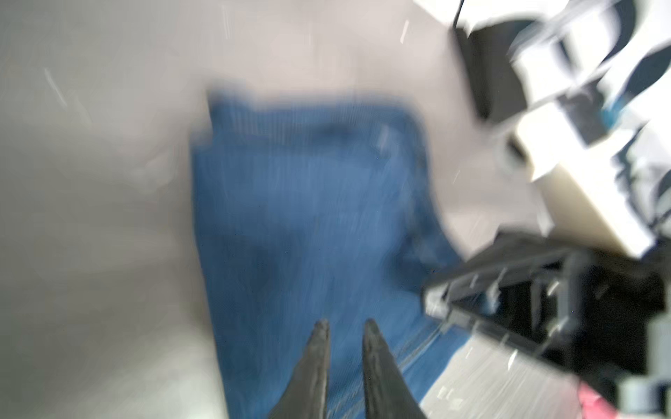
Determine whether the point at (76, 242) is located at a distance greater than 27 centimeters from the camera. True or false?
false

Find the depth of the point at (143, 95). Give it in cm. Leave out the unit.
14.1

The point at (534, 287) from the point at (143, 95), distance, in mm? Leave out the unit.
255

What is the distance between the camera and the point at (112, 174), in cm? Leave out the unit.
12.5

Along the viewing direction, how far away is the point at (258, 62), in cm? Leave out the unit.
19.1

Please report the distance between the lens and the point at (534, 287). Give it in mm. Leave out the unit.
138

